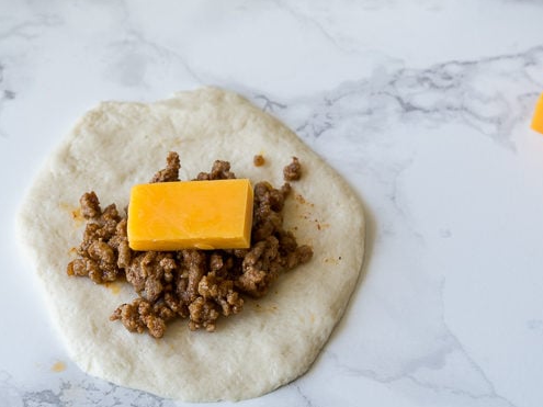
what depth is the flattened biscuit dough located at (260,321) at
Options: 60.9 centimeters | 101.8 centimeters
Answer: 60.9 centimeters
Looking at the picture, what's the actual width of the ground beef filling located at (188,269)?
Options: 15.3 centimeters | 8.3 centimeters
Answer: 8.3 centimeters
What is the maximum extent of the orange cheese slice located at (191,215)?
Options: 9.0 centimeters | 2.1 centimeters | 4.3 centimeters
Answer: 4.3 centimeters
the flattened biscuit dough located at (260,321), width
Options: 11.8 centimeters | 19.3 centimeters
Answer: 11.8 centimeters
